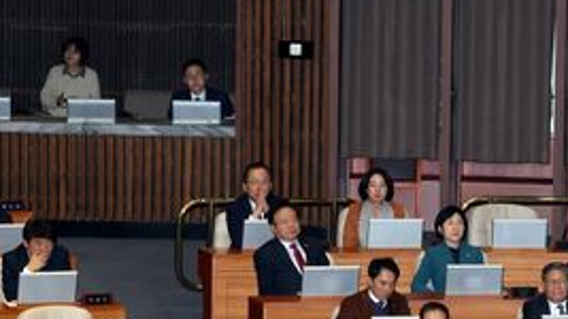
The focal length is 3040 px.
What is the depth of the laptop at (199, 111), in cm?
2201.6
